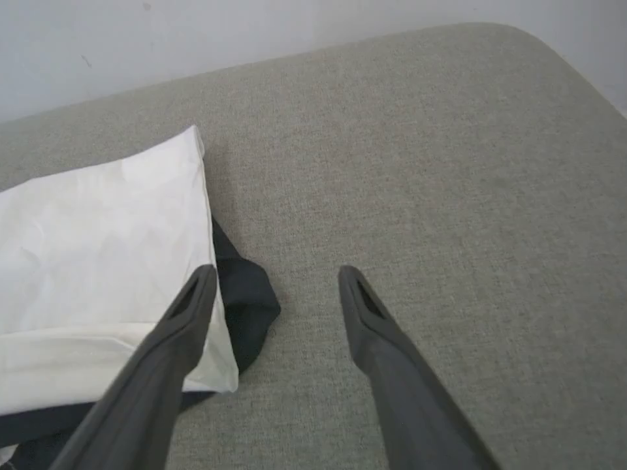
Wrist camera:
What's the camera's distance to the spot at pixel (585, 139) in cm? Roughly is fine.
25 cm.

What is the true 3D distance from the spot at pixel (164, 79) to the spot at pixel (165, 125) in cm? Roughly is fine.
25 cm.

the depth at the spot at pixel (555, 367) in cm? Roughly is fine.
17 cm.

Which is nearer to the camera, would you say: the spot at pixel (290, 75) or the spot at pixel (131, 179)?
The spot at pixel (131, 179).

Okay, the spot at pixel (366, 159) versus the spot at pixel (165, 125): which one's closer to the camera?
The spot at pixel (366, 159).

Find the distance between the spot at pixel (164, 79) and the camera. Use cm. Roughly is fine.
48 cm.

